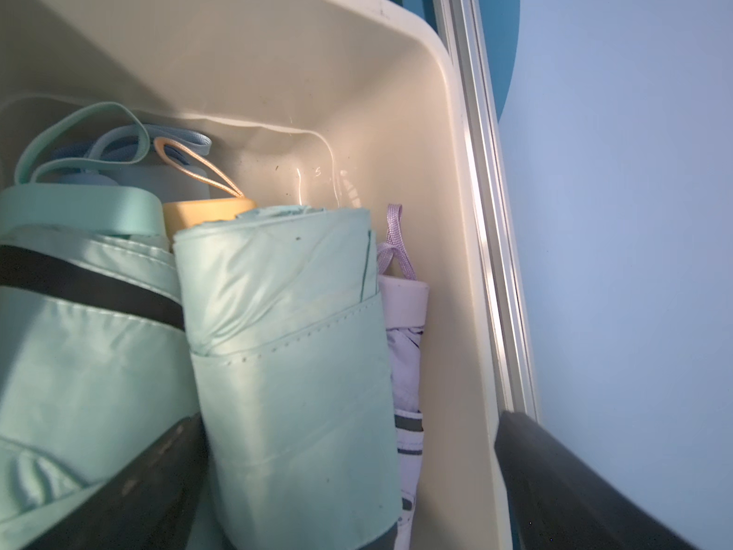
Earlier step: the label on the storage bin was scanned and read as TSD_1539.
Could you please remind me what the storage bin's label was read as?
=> TSD_1539
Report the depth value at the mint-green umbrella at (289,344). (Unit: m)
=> 0.086 m
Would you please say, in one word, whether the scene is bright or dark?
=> Bright
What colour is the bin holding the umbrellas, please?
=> Off-white or beige
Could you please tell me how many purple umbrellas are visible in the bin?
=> There is one purple umbrella.
